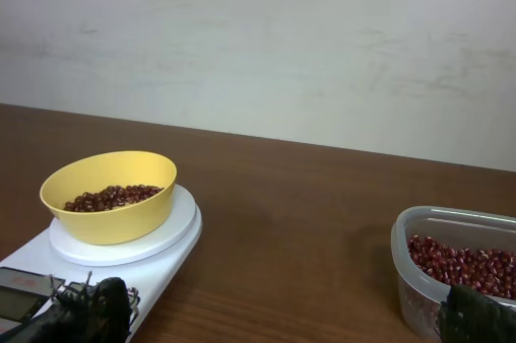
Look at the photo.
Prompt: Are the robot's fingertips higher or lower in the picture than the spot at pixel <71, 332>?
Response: The robot's fingertips are higher in the picture.

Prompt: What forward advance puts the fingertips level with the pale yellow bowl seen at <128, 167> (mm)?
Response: Ignoring sideways offset, the pale yellow bowl seen at <128, 167> is ahead of the fingertips along the approach axis by 270 mm.

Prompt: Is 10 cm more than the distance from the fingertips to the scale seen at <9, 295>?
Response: No.

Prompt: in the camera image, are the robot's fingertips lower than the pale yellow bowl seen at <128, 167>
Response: Yes.

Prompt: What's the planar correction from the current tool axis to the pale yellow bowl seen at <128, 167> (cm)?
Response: The in-plane displacement from the gripper axis to the pale yellow bowl seen at <128, 167> amounts to 18.5 cm to the left and 7.4 cm down.

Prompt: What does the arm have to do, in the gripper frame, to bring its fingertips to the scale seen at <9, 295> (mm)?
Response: In the end effector's own frame, reaching the scale seen at <9, 295> takes a move of 235 mm to the left, 133 mm down and 134 mm forward.

